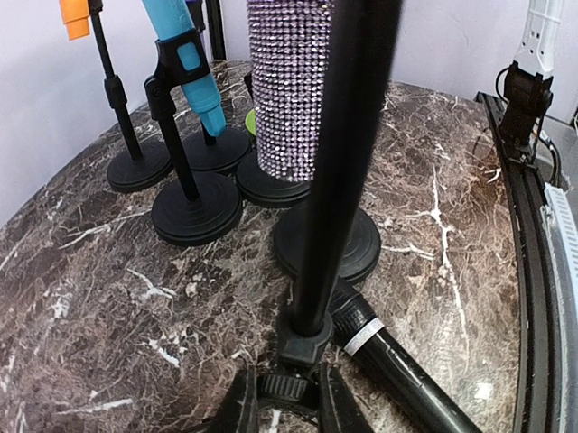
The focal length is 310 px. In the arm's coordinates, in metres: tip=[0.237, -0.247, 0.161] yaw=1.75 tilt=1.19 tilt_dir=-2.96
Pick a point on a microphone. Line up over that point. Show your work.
Microphone: at (169, 15)
Spot straight below the gripper: (288, 381)
Offset right in the picture ≈ -0.091 m
Offset up in the picture ≈ 0.238 m
Picture right, in the arm's axes = (cos(yaw), sin(yaw)) = (cos(1.75), sin(1.75)) = (-0.178, 0.984)
Picture up, in the arm's axes = (-sin(yaw), cos(yaw)) = (-0.984, -0.178)
Move = offset right × picture right + offset up × picture up = -0.091 × (-0.178, 0.984) + 0.238 × (-0.984, -0.178) = (-0.218, -0.132) m
Target = tip + move = (0.237, -0.247) + (-0.218, -0.132) = (0.019, -0.379) m
Length of the move = √((-0.218)² + (-0.132)²) = 0.255 m
Lined up before the move (within 0.02 m)? 0.255 ≥ 0.02, so no
